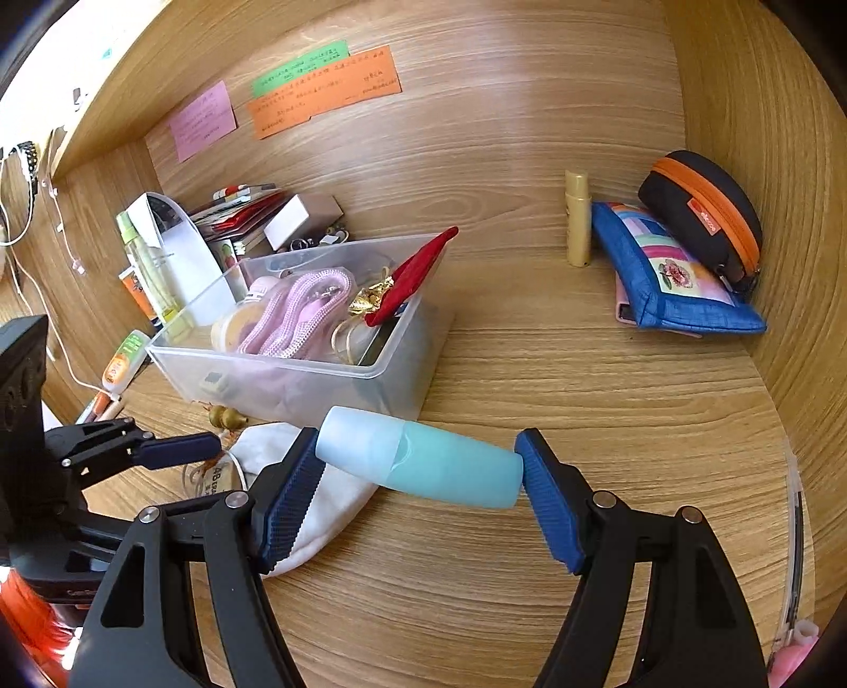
For the blue patchwork pouch to reach the pale blue bottle, which vertical direction in the image does it need to move?
A) up
B) down
B
Where is the pale blue bottle relative to the blue patchwork pouch in the image, left or right?
A) right
B) left
B
To get to the yellow tube in this view, which way must the pale blue bottle slide, left or right?
A) right
B) left
A
Is the yellow tube supposed to come closer to the camera or go farther from the camera to get to the pale blue bottle?
A) farther
B) closer
B
Relative to the yellow tube, is the pale blue bottle up or down in the image?
A) down
B) up
A
Does the pale blue bottle stay within the width that fits between gripper fingers opened to 4.5 centimetres?
A) No
B) Yes
B
